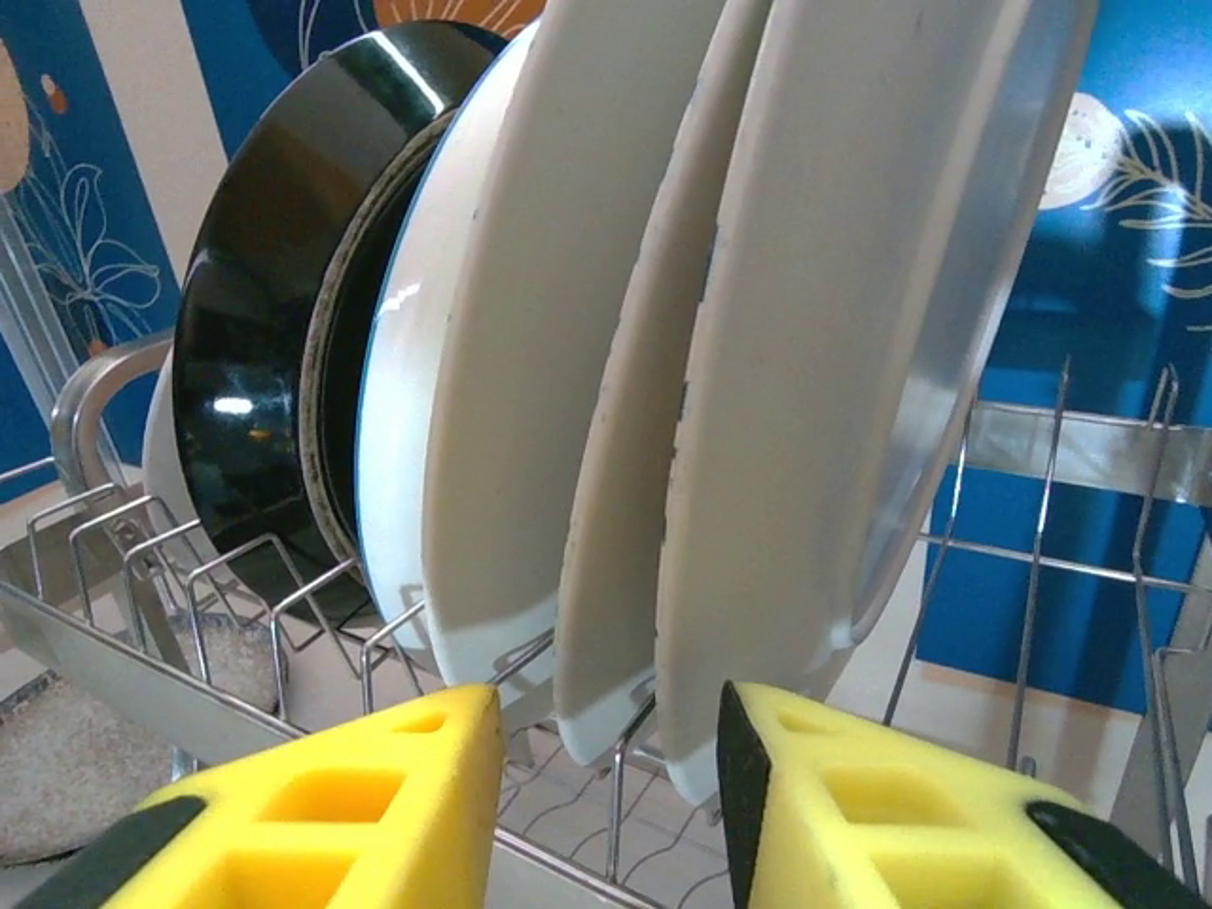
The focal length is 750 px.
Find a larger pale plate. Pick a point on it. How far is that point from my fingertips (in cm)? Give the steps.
Where the fingertips would meet: pixel (612, 720), depth ≈ 9.4 cm
Larger pale plate: pixel (430, 250), depth ≈ 13.5 cm
Forward = object depth − fingertip depth = 13.5 − 9.4 = 4.1 cm
Right of the fingertips ≈ -3.3 cm
Down from the fingertips ≈ -7.1 cm
Distance = √(forward² + right² + down²) = √(4.1² + (-3.3)² + (-7.1)²) = 8.8 cm
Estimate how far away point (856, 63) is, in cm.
7.6
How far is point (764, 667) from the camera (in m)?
0.117
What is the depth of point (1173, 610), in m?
0.392
